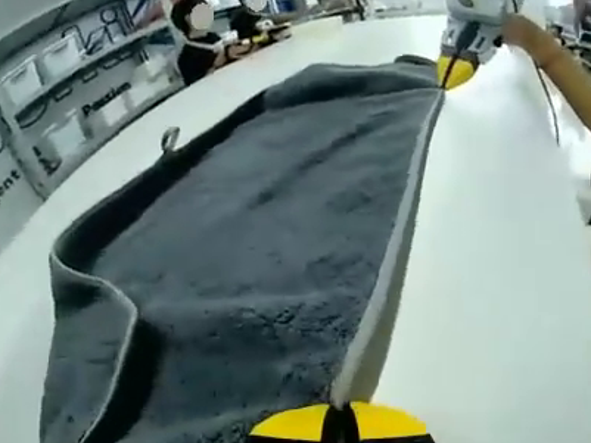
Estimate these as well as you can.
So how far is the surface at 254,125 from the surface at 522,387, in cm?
39.1 centimeters
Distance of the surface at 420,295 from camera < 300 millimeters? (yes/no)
yes
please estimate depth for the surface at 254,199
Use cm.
25.2 centimeters
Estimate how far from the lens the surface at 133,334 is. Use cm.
16.7 centimeters
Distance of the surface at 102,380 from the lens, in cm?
15.2 centimeters
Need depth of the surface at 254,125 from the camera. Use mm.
396 millimeters
